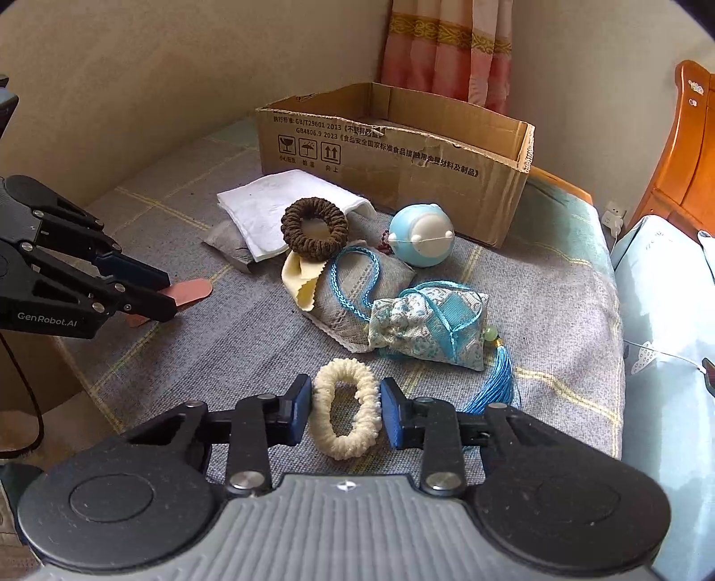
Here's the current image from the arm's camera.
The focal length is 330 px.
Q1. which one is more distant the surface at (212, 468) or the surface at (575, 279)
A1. The surface at (575, 279).

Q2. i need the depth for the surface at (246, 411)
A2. Looks like 88 mm.

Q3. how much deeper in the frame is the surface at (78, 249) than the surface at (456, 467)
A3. 102 mm more distance.

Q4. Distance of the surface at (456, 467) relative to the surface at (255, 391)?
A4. Around 131 mm, point to point.

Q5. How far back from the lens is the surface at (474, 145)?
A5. The surface at (474, 145) sits about 413 mm away.

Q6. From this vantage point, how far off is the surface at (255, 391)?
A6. 170 mm.

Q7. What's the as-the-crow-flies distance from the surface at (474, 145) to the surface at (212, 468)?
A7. Somewhere around 484 mm.

